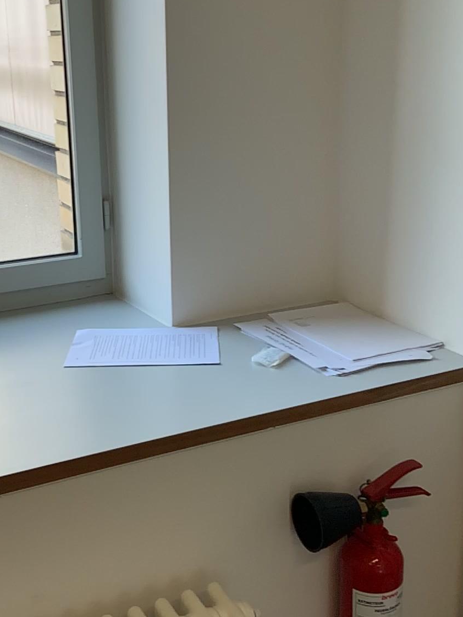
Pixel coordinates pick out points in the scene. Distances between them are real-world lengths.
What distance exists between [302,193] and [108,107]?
18.9 inches

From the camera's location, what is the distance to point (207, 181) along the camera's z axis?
5.94 ft

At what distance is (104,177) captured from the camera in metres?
2.03

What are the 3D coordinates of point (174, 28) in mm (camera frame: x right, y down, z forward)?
(-109, -539, 1675)

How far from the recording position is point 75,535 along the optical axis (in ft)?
4.40

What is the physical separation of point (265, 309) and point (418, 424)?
0.46 meters

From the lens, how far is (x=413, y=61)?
66.2 inches

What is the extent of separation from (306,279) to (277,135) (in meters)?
0.34

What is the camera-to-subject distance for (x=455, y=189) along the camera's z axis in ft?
5.38

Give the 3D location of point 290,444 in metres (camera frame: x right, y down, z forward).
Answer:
(0.10, 0.23, 1.51)

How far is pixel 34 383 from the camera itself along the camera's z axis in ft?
5.09

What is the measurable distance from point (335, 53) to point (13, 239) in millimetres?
2634

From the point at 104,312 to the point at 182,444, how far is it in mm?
648

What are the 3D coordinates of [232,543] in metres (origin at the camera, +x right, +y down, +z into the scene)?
(0.00, 0.40, 1.50)

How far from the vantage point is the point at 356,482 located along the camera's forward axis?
1.60 metres

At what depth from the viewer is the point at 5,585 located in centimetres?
130

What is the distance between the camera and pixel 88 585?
1.37 metres
